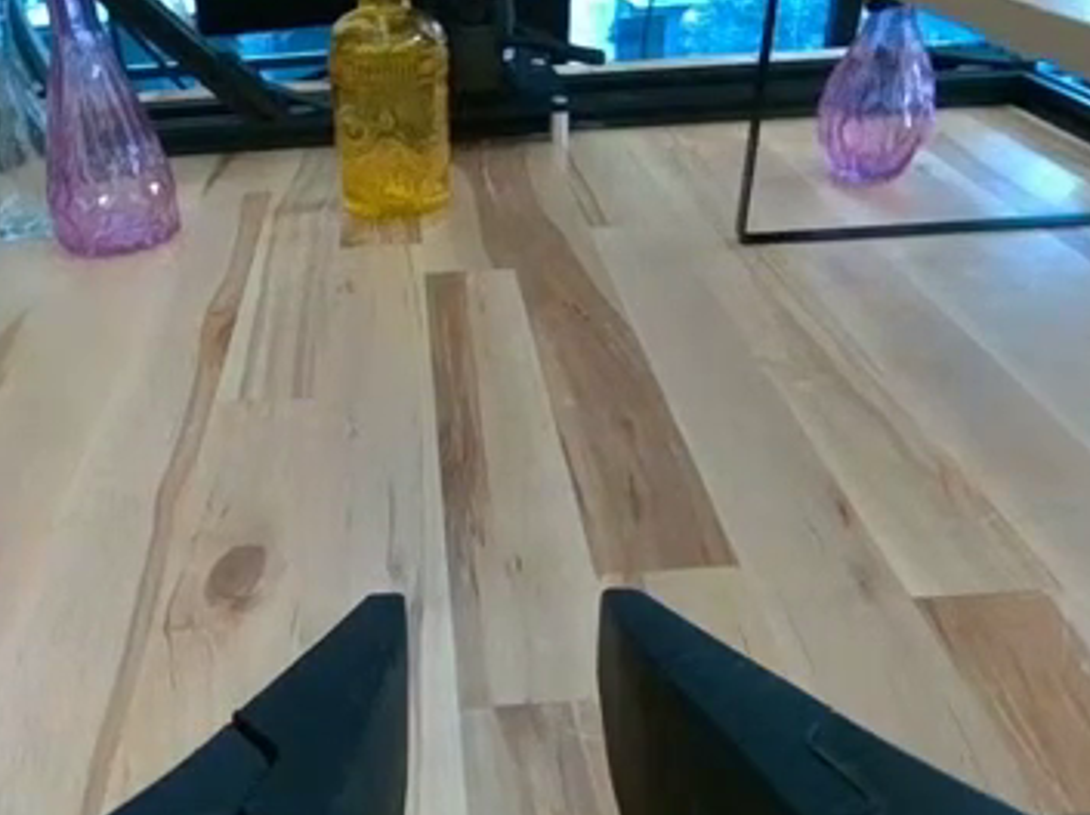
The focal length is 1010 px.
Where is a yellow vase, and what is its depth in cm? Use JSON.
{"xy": [387, 41], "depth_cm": 51.8}
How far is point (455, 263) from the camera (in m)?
0.51
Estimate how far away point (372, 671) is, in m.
0.08
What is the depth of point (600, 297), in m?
0.46
